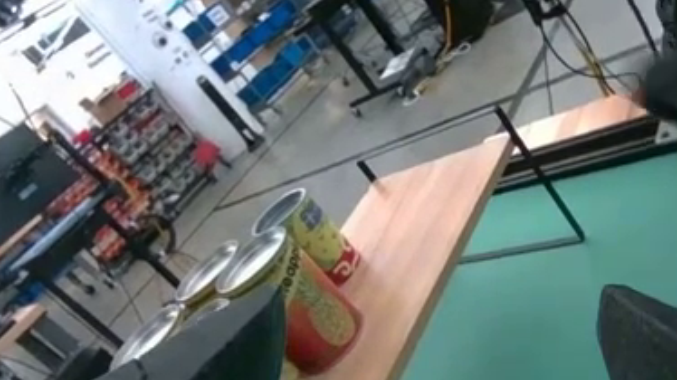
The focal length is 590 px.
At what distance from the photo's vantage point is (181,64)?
5482mm

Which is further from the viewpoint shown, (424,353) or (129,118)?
(129,118)

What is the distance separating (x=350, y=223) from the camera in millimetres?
639

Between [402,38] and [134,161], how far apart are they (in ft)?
8.392

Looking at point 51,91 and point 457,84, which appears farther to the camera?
point 51,91

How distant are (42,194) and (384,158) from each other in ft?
6.101

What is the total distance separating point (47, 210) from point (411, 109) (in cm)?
222.3

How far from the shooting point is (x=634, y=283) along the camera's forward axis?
502mm

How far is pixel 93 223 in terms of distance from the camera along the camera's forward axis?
3.295m

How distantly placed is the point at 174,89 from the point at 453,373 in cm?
530.7

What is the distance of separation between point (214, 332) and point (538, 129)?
2.695 feet

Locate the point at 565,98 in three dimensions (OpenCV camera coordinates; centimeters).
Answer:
(104.5, -42.1, 262.3)

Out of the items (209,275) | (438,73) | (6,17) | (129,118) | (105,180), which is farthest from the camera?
(129,118)

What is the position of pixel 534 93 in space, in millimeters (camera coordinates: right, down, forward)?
(996, -490, 2904)

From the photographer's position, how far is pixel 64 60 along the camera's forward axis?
513.3 centimetres

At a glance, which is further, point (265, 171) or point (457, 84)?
point (265, 171)

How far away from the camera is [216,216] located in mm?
4985

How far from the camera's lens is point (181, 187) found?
5449 mm

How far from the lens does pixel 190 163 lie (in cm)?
553.4

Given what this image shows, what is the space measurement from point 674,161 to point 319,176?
11.551ft

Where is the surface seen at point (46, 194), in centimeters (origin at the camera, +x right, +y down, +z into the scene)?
(-149.8, 2.6, 315.4)

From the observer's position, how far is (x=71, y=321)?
10.464ft

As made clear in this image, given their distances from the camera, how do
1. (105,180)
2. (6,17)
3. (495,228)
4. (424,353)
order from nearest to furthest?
(424,353) < (495,228) < (105,180) < (6,17)
